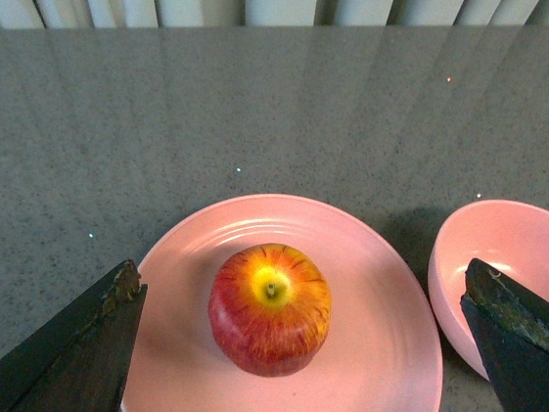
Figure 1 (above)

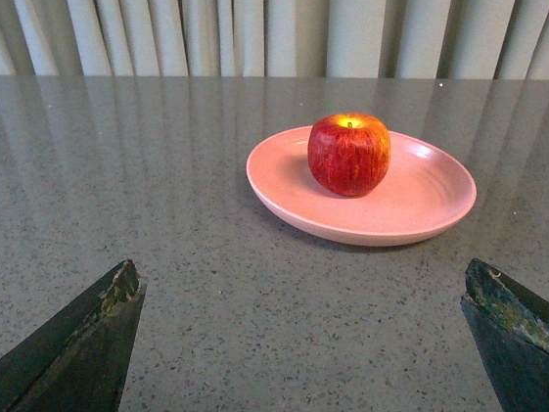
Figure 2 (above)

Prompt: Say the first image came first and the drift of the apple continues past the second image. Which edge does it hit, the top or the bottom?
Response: The top.

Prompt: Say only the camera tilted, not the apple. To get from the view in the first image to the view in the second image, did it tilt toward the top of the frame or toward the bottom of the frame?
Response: Toward the bottom of the frame.

